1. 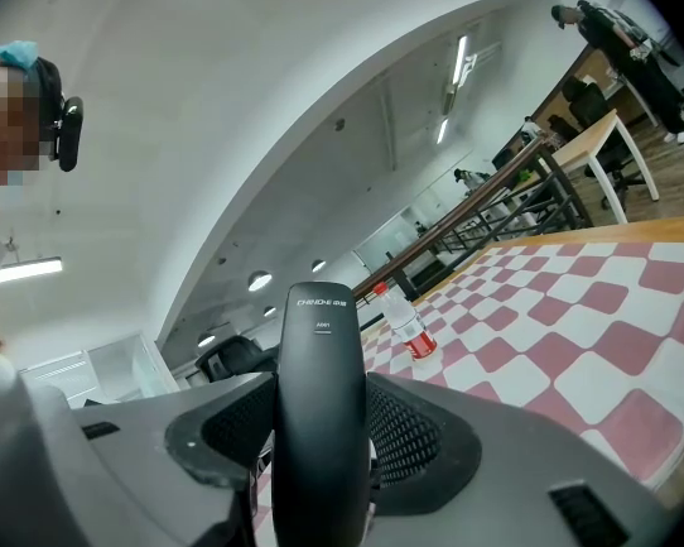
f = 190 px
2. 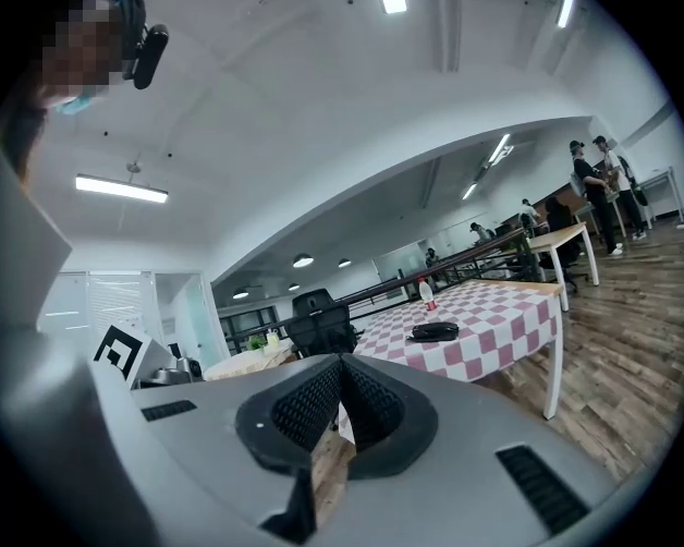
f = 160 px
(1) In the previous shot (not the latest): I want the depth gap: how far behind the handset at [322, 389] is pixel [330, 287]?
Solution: 3.9 centimeters
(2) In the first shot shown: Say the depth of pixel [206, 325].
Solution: 436.9 centimeters
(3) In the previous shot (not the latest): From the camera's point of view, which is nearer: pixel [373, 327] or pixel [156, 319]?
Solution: pixel [373, 327]
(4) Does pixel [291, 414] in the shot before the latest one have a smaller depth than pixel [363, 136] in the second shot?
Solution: yes
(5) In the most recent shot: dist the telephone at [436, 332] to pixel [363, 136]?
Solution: 224.7 centimeters
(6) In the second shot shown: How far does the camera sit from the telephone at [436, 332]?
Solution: 57.5 centimeters
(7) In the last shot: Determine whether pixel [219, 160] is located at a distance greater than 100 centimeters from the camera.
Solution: yes
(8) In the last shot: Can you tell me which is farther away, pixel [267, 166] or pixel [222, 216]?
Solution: pixel [222, 216]
